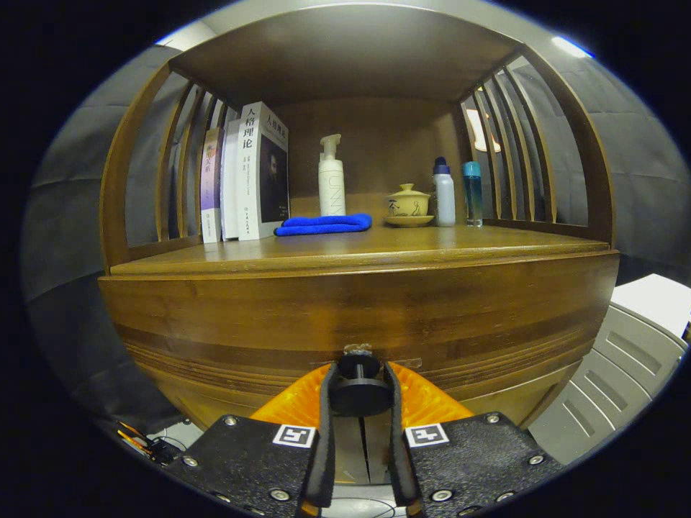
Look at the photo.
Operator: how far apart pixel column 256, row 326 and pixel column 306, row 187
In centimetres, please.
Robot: 40.9 cm
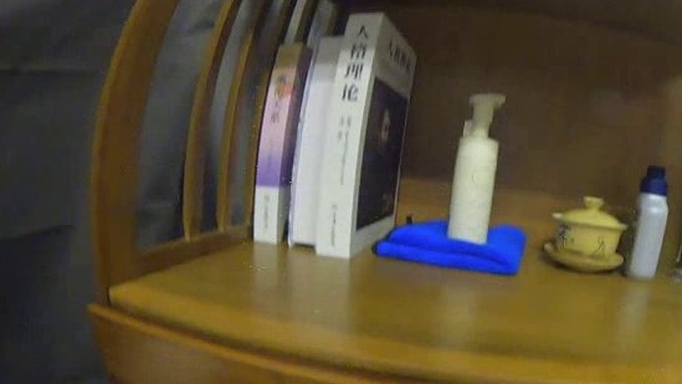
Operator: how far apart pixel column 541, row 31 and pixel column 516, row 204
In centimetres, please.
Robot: 27.5 cm
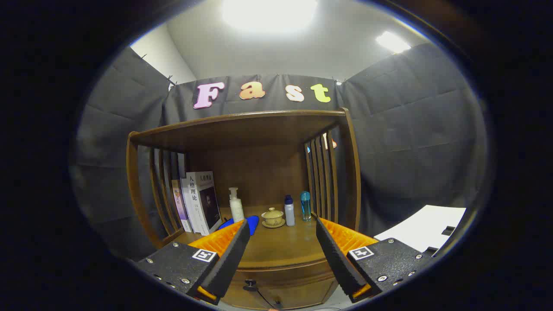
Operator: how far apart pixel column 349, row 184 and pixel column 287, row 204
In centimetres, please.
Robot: 27.7 cm
